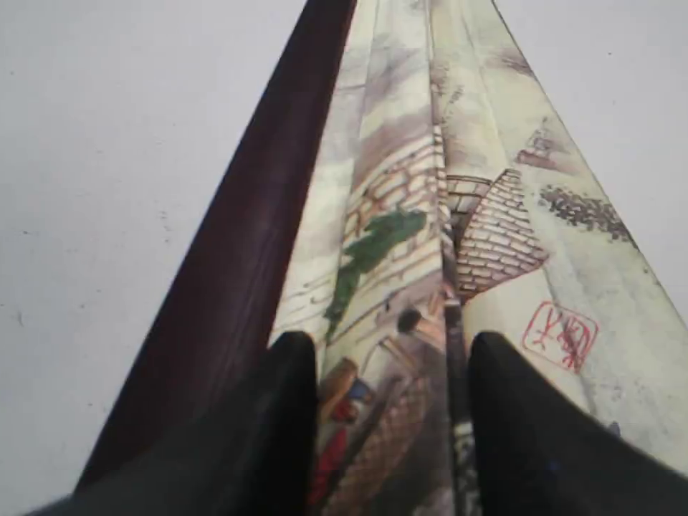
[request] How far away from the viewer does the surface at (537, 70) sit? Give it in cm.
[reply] Close to 29.1 centimeters.
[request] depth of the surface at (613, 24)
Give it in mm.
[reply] Approximately 298 millimeters.
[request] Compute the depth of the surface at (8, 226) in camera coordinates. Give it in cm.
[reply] The camera is 27.7 centimeters from the surface at (8, 226).
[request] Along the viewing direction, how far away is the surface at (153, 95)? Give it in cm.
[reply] Depth: 29.1 centimeters.
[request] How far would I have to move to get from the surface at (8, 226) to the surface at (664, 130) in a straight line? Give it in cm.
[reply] Best guess: 28.5 centimeters.
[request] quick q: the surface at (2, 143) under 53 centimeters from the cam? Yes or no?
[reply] yes
